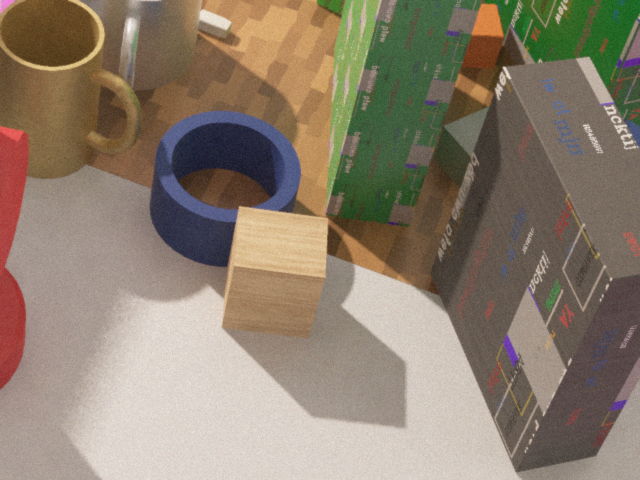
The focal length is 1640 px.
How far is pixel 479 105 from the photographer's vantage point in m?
1.228

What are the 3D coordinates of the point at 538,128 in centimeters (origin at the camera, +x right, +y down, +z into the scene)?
(12.4, -6.4, 93.7)

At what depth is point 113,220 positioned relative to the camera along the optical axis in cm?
110.5

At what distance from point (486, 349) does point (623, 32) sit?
0.802 ft

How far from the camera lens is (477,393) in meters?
1.065

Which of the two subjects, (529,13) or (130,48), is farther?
(529,13)

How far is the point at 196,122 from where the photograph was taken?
1.106 m

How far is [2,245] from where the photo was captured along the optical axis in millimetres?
910

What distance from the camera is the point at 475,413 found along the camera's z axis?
1055 millimetres

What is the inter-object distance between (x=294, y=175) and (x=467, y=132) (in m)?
0.143

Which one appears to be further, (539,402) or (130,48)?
(130,48)

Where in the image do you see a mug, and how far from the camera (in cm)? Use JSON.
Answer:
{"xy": [61, 91], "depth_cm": 105.3}

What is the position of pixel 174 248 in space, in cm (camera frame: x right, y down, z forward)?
(-9.7, 0.6, 109.5)

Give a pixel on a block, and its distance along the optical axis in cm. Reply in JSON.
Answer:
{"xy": [275, 272], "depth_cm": 101.7}

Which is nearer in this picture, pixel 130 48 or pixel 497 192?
pixel 497 192

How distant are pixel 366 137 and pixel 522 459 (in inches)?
9.08

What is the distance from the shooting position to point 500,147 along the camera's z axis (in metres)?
0.984

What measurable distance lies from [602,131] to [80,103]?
0.344 metres

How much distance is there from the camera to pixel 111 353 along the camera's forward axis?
3.407ft
